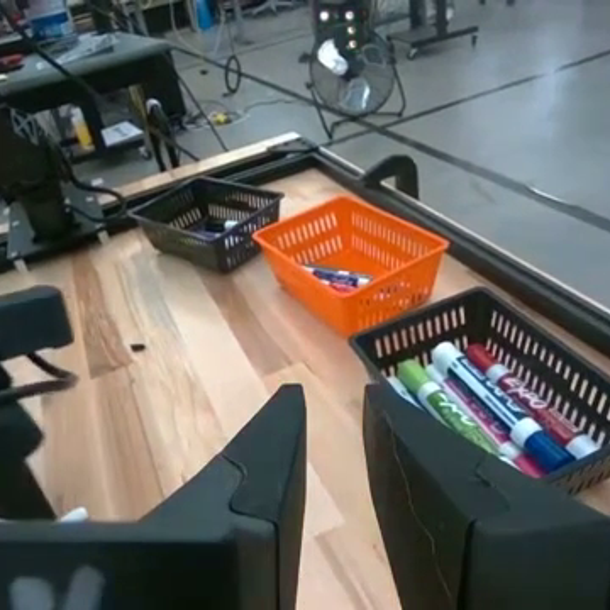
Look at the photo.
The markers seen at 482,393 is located 270 millimeters from the end effector's fingertips.
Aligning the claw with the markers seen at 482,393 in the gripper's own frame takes 118 millimeters to the right and 118 millimeters down.
